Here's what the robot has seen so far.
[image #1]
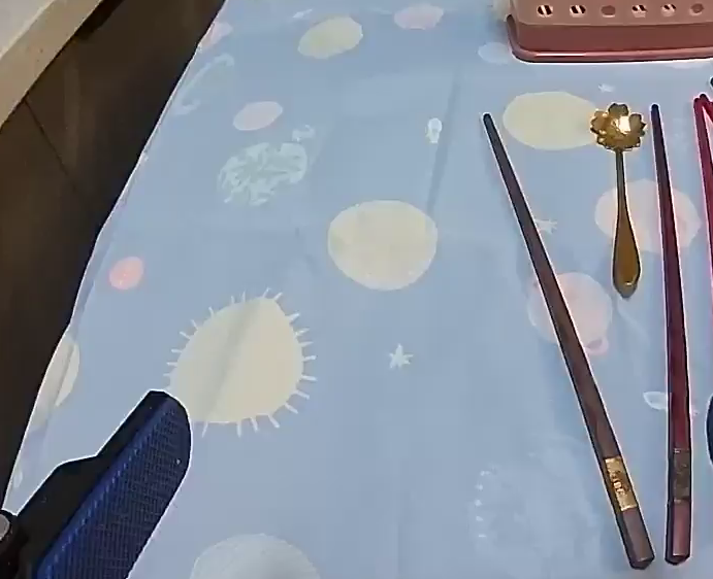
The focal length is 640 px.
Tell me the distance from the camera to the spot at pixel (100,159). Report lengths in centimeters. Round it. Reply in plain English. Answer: It's 57 cm away.
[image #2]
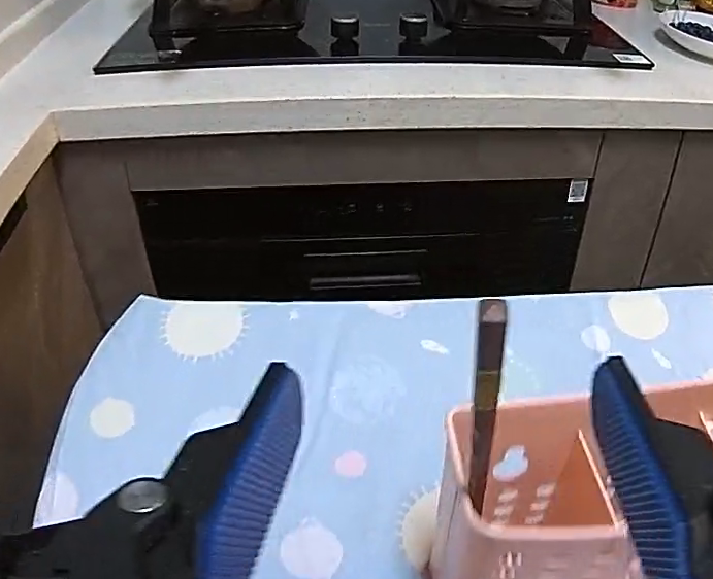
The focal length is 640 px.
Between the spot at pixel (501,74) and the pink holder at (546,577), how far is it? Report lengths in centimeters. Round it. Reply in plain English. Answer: My estimate is 63 cm.
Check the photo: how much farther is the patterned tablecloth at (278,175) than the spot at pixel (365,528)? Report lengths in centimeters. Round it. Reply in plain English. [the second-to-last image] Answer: Roughly 12 cm farther from the camera.
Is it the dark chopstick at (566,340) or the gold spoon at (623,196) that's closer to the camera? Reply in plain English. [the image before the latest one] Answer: The dark chopstick, I think.
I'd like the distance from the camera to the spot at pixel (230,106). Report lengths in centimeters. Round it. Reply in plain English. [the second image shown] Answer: 67 cm from the camera.
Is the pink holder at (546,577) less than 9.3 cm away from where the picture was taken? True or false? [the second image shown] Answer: False.
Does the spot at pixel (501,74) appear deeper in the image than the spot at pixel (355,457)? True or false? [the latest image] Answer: True.
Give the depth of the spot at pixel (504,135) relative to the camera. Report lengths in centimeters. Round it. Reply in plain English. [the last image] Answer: I'd say 72 cm.
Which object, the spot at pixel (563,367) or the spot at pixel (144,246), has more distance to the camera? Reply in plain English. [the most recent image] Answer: The spot at pixel (144,246).
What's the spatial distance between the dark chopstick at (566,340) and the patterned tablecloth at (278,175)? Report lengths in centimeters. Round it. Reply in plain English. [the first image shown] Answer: Somewhere around 17 cm.
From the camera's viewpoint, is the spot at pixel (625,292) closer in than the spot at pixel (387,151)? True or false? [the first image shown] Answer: True.
